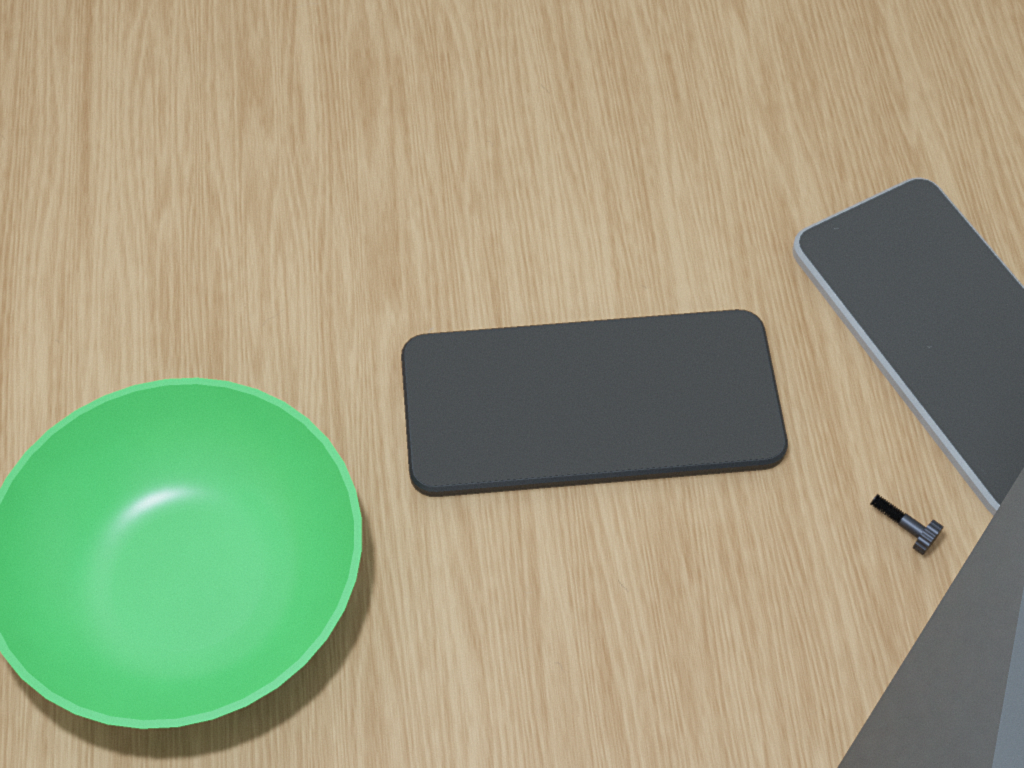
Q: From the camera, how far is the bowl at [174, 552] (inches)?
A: ~25.0in
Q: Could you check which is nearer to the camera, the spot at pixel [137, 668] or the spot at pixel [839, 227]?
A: the spot at pixel [137, 668]
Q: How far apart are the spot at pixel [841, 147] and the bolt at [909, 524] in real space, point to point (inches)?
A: ~7.8in
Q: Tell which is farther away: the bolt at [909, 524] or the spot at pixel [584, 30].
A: the spot at pixel [584, 30]
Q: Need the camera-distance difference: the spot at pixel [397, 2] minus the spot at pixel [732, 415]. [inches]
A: ~4.9in
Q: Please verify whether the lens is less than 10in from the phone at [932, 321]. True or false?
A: false
